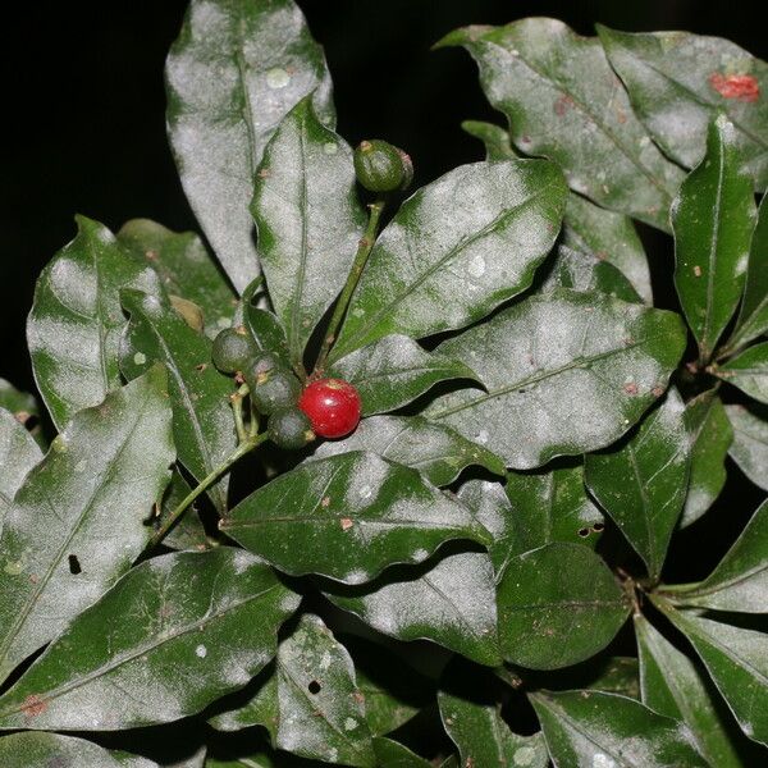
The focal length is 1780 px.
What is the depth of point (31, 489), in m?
0.195
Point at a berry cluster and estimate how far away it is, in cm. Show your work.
Location: (287, 393)
Edges: (214, 343), (348, 433)
Apparent span = √((348 − 214)² + (433 − 343)²) = 161 px
Actual span ≈ 1.8 cm
Distance from the camera = focal length × actual span / apparent span = 1780 × 1.8 / 161 = 19.9 cm
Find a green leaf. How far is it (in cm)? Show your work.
Location: (305, 220)
Edges: (297, 364), (307, 97)
Apparent span = √((307 − 297)² + (364 − 97)²) = 267 px
Actual span ≈ 3.2 cm
Distance from the camera = focal length × actual span / apparent span = 1780 × 3.2 / 267 = 21.3 cm
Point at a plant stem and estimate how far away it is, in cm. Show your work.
Location: (351, 282)
Edges: (314, 374), (382, 200)
Apparent span = √((382 − 314)² + (374 − 200)²) = 187 px
Actual span ≈ 2.2 cm
Distance from the camera = focal length × actual span / apparent span = 1780 × 2.2 / 187 = 20.9 cm
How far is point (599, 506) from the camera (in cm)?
21.6
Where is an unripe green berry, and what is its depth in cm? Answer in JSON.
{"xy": [383, 167], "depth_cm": 20.5}
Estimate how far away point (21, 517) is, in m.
0.195
